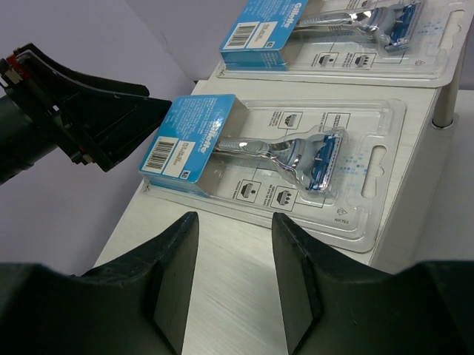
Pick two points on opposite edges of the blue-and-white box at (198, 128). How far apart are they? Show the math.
Real span ≈ 8.3 cm
Opposite edges: (173, 188), (213, 95)
Apparent span = √((213 − 173)² + (188 − 95)²) = 101 px
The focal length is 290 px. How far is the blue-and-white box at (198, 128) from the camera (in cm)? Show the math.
Depth = focal length × real span / apparent span = 290 × 8.3 / 101 = 23.8 cm
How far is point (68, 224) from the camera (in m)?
0.721
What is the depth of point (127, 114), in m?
0.244
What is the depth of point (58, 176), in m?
0.678
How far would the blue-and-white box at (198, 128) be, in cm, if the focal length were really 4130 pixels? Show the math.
Depth = focal length × real span / apparent span = 4130 × 8.3 / 101 = 339.4 cm
